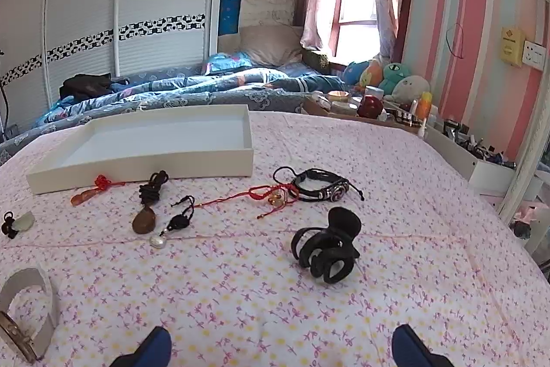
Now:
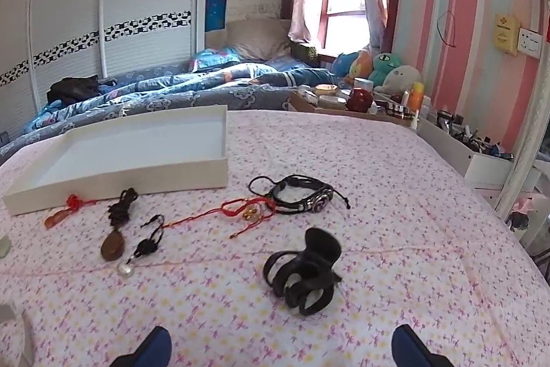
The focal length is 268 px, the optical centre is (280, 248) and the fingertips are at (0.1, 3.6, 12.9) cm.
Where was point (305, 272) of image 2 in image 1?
[329, 245]
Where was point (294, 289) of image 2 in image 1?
[321, 257]
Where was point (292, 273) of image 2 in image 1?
[316, 247]
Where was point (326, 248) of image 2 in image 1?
[348, 224]
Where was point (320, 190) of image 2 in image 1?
[337, 182]
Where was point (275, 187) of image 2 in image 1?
[296, 178]
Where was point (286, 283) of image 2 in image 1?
[313, 253]
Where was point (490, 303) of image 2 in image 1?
[491, 288]
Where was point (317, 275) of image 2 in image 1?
[340, 245]
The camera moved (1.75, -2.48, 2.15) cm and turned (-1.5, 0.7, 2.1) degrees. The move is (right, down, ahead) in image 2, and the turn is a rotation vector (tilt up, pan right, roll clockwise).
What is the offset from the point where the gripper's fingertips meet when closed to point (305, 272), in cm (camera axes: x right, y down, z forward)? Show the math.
In image 1: (329, 245)
Lens distortion: small
Corrected for the turn = (329, 245) rotated by (1.5, -0.7, -2.1) degrees = (325, 236)
Shift in y = 236 - 272 = -36 px
Pixels from centre = 236 - 248 = -12 px
Depth = (focal length * move down - pixels from centre * move ahead) / shift = (268 * (-2.48) - (-12) * 2.15) / (-36) = (-664.64 - (-25.8)) / (-36) = -638.84 / (-36) = 17.7 cm
Right of the camera = (x - centre x) * depth / focal length = (305 - 280) * 17.7 / 268 = 1.7 cm
Down from the camera = (y - centre y) * depth / focal length = (272 - 248) * 17.7 / 268 = 1.6 cm
Offset = (right, down, depth) - fingertips = (1.7, 1.6, 17.7) - (0.1, 3.6, 12.9) = (1.6, -2.0, 4.8) cm
If I closed now, would that point be between the fingertips? no
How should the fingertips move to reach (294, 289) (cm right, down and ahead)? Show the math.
In image 1: (321, 257)
Lens distortion: small
Corrected for the turn = (321, 257) rotated by (1.5, -0.7, -2.1) degrees = (318, 249)
Shift in y = 249 - 289 = -40 px
Pixels from centre = 249 - 248 = 1 px
Depth = (focal length * move down - pixels from centre * move ahead) / shift = (268 * (-2.48) - 1 * 2.15) / (-40) = (-664.64 - 2.15) / (-40) = -666.79 / (-40) = 16.7 cm
Right of the camera = (x - centre x) * depth / focal length = (294 - 280) * 16.7 / 268 = 0.9 cm
Down from the camera = (y - centre y) * depth / focal length = (289 - 248) * 16.7 / 268 = 2.6 cm
Offset = (right, down, depth) - fingertips = (0.9, 2.6, 16.7) - (0.1, 3.6, 12.9) = (0.8, -1.0, 3.8) cm
If I closed now, would that point be between the fingertips? no
